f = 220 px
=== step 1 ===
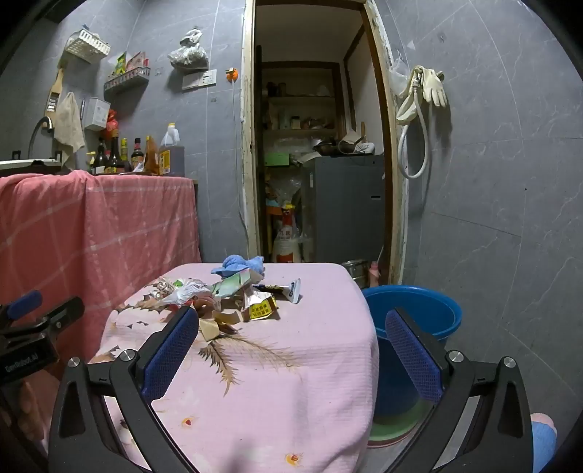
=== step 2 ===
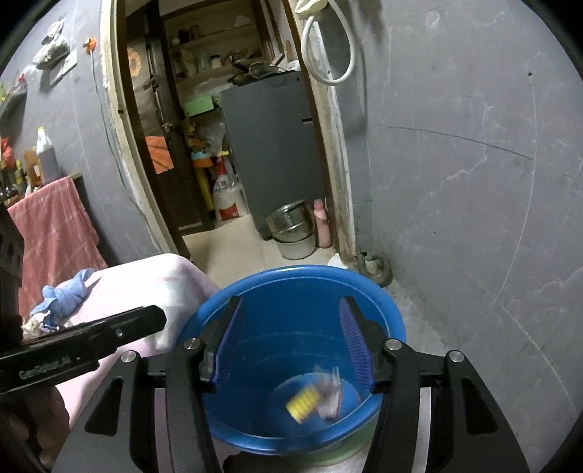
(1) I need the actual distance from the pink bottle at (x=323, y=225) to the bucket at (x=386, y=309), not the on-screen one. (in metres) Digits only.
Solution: 0.823
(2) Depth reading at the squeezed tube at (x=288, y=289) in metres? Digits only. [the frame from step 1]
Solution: 0.381
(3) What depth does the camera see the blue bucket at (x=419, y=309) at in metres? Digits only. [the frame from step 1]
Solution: 0.513
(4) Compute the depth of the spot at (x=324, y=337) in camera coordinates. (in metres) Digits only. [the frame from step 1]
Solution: 0.270
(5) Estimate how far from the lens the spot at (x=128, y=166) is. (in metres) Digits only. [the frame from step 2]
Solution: 0.608
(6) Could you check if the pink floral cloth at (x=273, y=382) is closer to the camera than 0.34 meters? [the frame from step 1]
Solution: yes
